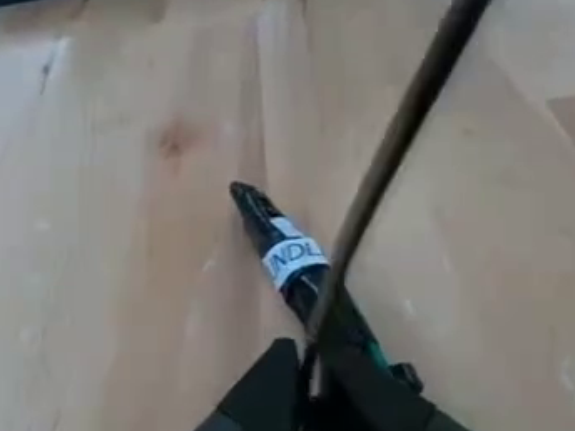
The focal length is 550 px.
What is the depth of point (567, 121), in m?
0.144
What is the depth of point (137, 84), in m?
0.201
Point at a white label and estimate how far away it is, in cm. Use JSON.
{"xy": [295, 254], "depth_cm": 11.9}
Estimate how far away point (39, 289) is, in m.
0.139
